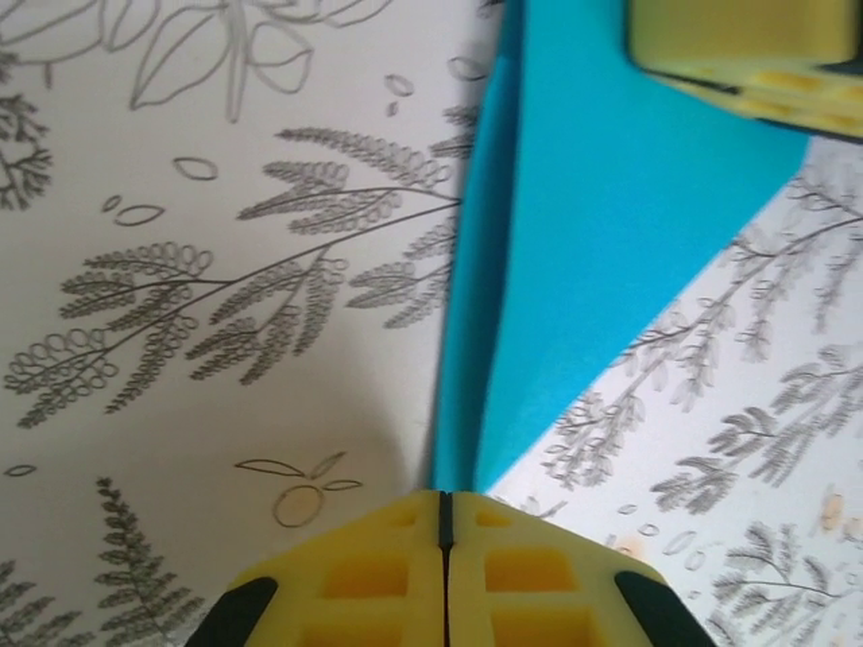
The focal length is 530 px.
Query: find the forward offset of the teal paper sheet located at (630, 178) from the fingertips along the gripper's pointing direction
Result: 1.7 inches.
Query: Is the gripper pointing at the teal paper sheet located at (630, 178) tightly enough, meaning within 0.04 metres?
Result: No.
